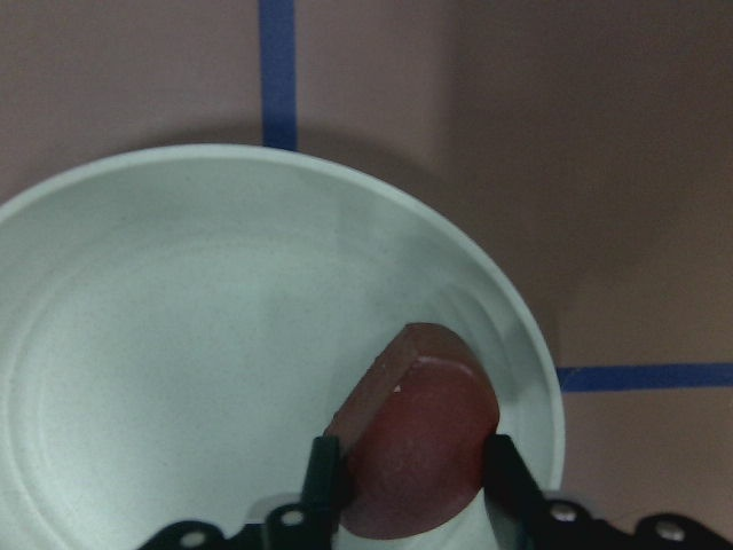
[request] Compared with point [133, 88], is point [335, 389] closer to the camera? Return a boolean.
[reply] False
